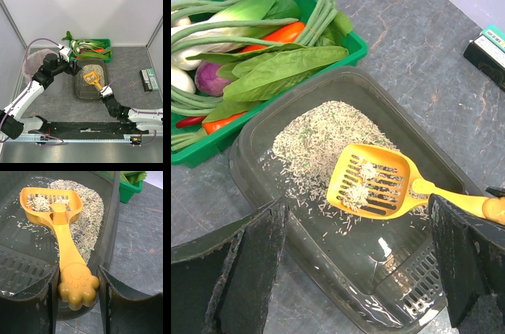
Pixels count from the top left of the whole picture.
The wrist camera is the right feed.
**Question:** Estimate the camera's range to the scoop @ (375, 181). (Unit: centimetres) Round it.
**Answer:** 38

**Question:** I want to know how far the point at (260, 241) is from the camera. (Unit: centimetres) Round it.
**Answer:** 11

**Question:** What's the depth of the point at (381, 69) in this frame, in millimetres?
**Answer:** 551

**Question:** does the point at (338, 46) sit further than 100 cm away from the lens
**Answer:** No

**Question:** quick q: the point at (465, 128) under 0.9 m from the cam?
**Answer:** Yes

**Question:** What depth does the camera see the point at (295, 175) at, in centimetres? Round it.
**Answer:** 44

